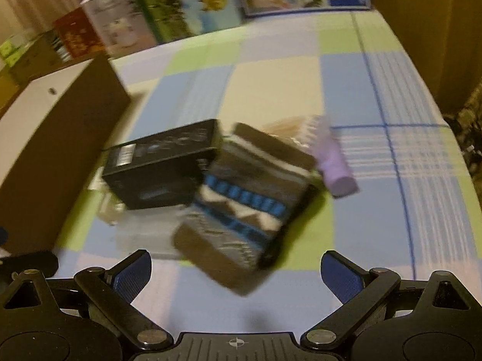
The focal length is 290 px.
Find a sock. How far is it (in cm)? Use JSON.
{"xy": [257, 179], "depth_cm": 26.3}
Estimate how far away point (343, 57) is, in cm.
40.9
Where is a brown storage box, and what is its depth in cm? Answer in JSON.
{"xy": [24, 176], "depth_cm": 28.8}
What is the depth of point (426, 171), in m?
0.265
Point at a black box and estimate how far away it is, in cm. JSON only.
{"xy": [160, 169], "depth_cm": 27.1}
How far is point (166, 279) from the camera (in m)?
0.275
